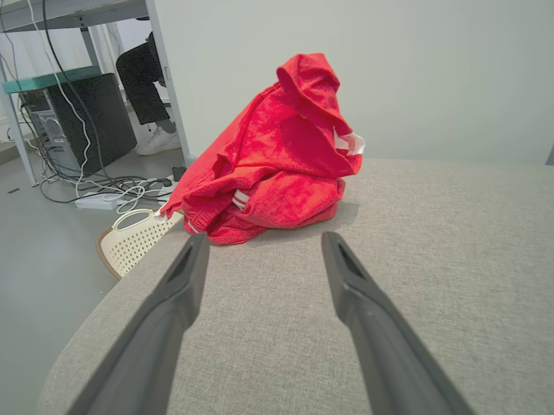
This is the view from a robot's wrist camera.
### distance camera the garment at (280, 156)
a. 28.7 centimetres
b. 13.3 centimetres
a. 28.7 centimetres

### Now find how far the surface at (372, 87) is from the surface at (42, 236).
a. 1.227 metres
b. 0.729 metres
a. 1.227 metres

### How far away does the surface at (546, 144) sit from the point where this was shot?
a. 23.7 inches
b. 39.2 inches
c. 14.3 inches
a. 23.7 inches

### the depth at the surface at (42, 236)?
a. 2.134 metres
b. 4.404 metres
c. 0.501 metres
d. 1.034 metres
d. 1.034 metres

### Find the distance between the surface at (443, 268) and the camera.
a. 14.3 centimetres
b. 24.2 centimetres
b. 24.2 centimetres

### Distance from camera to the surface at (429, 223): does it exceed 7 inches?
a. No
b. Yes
b. Yes

